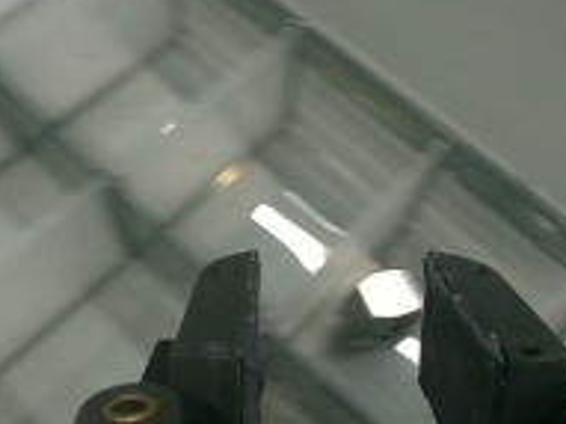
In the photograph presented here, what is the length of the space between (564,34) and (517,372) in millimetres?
191

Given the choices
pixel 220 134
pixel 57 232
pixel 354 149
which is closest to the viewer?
pixel 57 232

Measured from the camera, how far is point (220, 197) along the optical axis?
0.624 feet

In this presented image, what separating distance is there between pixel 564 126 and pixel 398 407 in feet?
0.35

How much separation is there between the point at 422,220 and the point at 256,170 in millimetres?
51

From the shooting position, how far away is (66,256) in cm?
15.2

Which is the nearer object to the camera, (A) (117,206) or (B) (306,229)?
(A) (117,206)

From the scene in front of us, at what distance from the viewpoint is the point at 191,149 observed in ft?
0.54

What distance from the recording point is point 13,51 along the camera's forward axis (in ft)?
0.55

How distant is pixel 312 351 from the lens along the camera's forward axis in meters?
0.17

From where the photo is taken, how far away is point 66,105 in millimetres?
195

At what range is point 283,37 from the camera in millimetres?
165

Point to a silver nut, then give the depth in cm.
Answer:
(386,300), 15.4 cm

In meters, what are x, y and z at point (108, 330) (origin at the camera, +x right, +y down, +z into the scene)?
(-0.046, 0.032, 0.169)

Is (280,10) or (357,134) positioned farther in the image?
(357,134)

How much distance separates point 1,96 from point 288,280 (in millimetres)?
90

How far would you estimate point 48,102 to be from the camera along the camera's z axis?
18.8 cm

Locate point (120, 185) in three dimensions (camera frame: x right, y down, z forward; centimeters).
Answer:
(-3.7, -0.6, 14.8)
